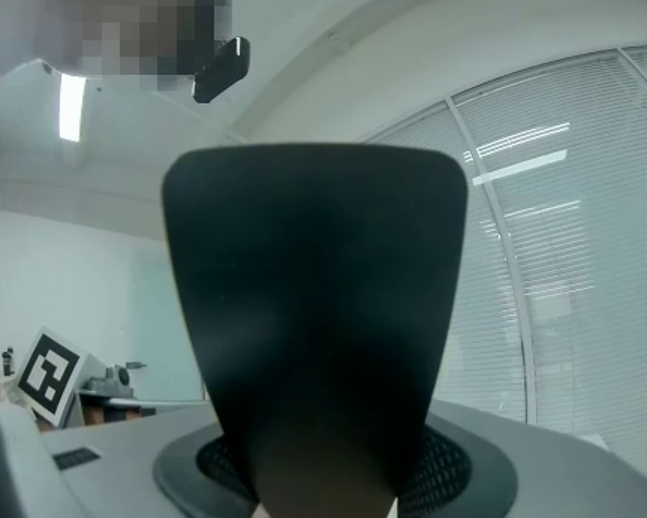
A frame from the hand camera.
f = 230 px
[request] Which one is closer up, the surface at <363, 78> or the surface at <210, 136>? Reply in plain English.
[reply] In the depth comparison of the surface at <363, 78> and the surface at <210, 136>, the closer one is the surface at <363, 78>.
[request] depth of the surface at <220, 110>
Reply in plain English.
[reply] The z-distance from the camera to the surface at <220, 110> is 1.98 m.
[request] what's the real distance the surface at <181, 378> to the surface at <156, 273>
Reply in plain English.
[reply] The surface at <181, 378> and the surface at <156, 273> are 1.24 m apart.
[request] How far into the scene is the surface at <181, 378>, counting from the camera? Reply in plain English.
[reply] The distance between the lens and the surface at <181, 378> is 2.20 m.
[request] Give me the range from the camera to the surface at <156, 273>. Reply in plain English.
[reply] The depth of the surface at <156, 273> is 2.33 m.
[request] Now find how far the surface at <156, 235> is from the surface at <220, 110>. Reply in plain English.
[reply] Straight-line distance, the surface at <220, 110> to the surface at <156, 235>: 1.58 m.
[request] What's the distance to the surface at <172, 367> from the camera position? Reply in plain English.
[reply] The surface at <172, 367> is at a depth of 2.17 m.
